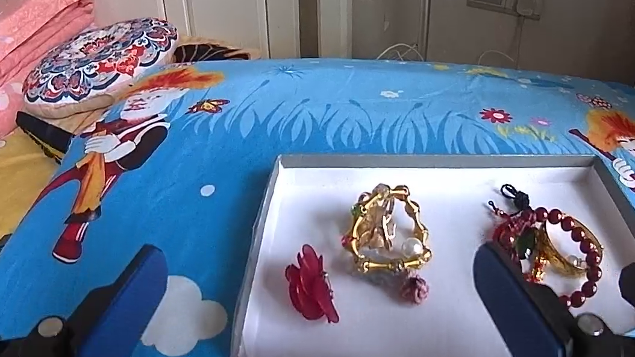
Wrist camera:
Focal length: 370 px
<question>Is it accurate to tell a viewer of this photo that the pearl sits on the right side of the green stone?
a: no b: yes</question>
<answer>a</answer>
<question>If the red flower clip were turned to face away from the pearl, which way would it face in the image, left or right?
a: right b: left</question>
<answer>b</answer>
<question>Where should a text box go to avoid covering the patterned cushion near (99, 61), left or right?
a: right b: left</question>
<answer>a</answer>
